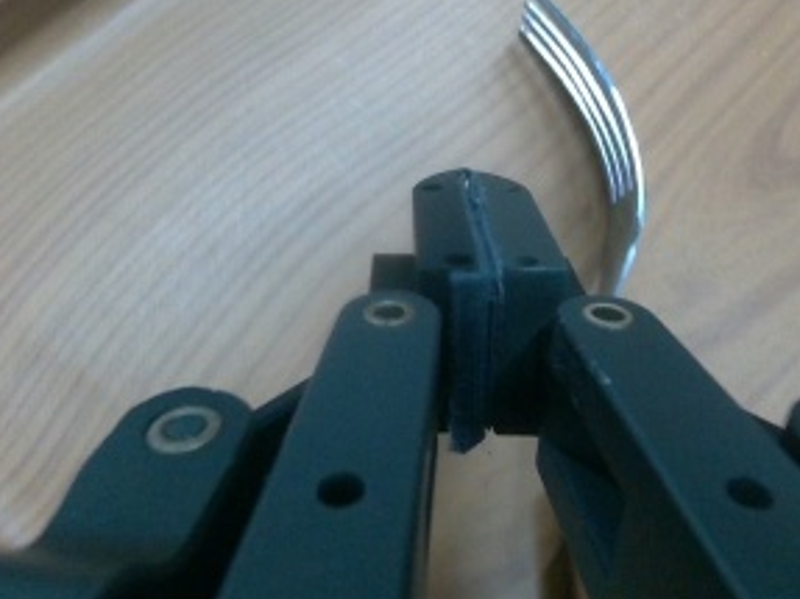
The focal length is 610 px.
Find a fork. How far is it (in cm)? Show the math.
Pixel: (592, 115)
Opposite edges: (550, 1), (634, 264)
Apparent size = √((634 - 550)² + (264 - 1)²) = 276 px
Actual size ≈ 6.0 cm
Distance from the camera = focal length × actual size / apparent size = 610 × 6.0 / 276 = 13.3 cm
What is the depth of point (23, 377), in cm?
10.8
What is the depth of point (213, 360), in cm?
11.3
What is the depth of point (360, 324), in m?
0.077
